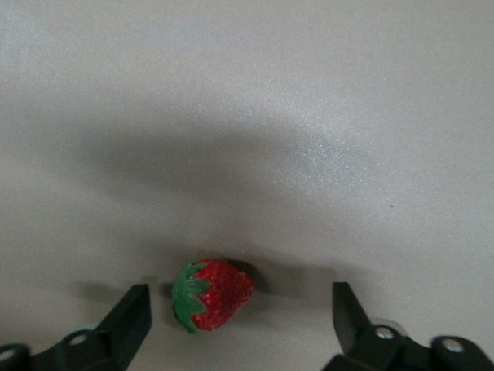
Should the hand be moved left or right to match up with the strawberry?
left
